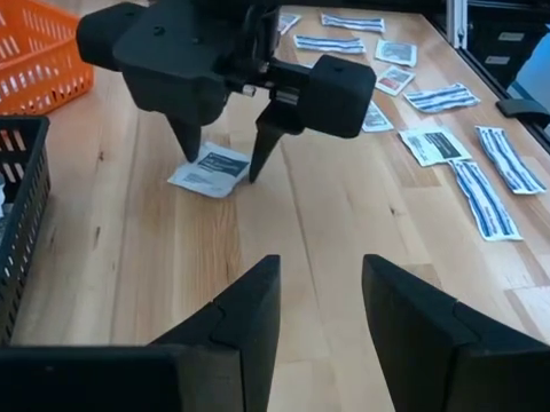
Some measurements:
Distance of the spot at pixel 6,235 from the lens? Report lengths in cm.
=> 18cm.
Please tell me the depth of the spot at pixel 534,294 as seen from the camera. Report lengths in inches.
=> 10in.
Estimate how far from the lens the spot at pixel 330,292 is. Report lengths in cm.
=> 24cm.
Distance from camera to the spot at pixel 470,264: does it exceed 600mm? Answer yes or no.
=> No.
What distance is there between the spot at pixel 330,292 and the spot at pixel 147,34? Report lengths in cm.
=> 18cm.
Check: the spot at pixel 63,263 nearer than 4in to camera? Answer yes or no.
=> No.
